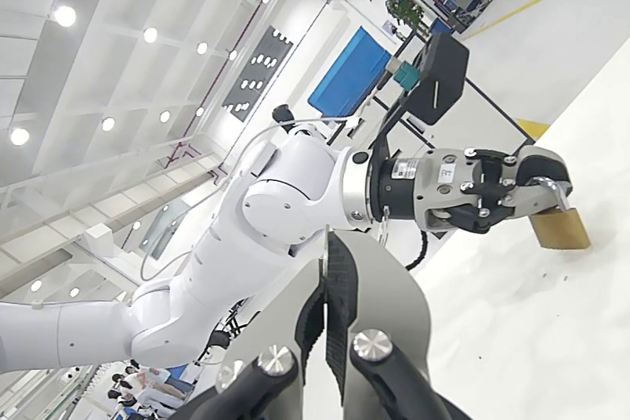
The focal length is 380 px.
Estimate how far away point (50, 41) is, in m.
3.368
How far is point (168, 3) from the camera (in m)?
4.320
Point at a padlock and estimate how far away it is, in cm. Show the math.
Position in the image: (562, 229)
Edge pixels: (532, 227), (572, 207)
Apparent span = √((572 − 532)² + (227 − 207)²) = 45 px
Actual span ≈ 3.3 cm
Distance = focal length × actual span ÷ apparent span = 380 × 3.3 ÷ 45 = 27.9 cm
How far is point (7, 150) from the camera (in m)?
3.718
